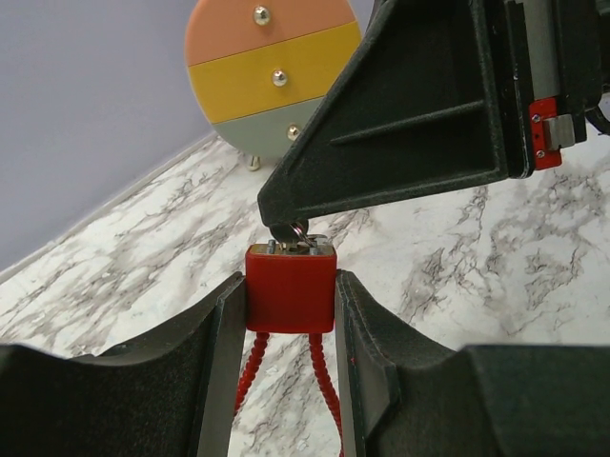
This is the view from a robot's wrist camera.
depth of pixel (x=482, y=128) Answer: about 4.5 in
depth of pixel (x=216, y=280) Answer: about 16.7 in
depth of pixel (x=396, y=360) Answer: about 2.5 in
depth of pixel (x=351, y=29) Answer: about 18.2 in
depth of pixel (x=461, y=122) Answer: about 4.7 in
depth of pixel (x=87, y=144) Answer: about 23.2 in
